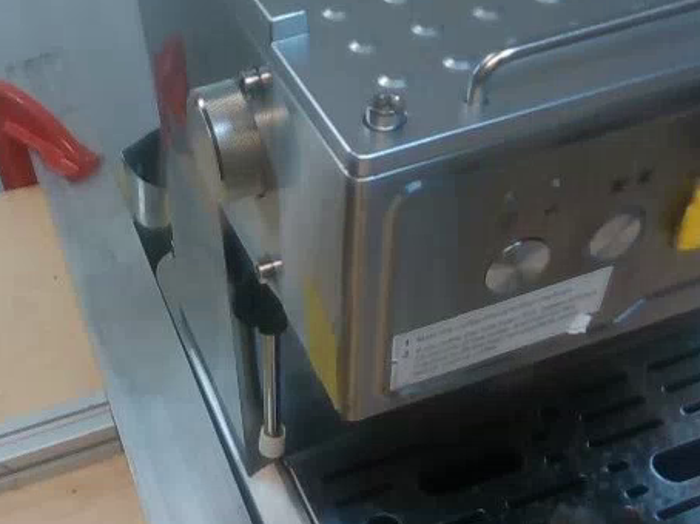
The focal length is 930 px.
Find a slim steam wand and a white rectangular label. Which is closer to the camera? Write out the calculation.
Slim steam wand: at (265, 369), depth ≈ 42.0 cm
White rectangular label: at (497, 330), depth ≈ 27.4 cm
Depths: 27.4 < 42.0
Closer: white rectangular label
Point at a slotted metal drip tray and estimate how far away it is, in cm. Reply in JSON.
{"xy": [489, 515], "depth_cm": 45.4}
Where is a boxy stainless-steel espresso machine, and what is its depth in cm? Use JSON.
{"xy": [458, 178], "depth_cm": 22.3}
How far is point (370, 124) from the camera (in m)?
0.218
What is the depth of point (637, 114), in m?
0.226
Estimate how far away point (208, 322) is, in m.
0.477
